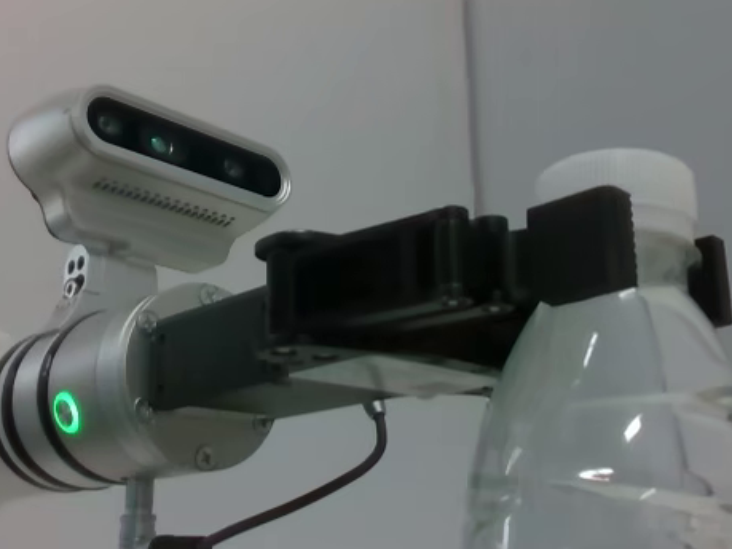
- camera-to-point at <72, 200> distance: 0.26 m.
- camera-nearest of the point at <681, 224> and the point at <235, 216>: The point at <681, 224>.
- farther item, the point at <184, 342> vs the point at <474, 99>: The point at <474, 99>.
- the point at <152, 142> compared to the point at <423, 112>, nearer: The point at <152, 142>.
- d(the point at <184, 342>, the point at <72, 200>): 0.08 m.
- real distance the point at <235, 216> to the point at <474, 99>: 0.56 m.
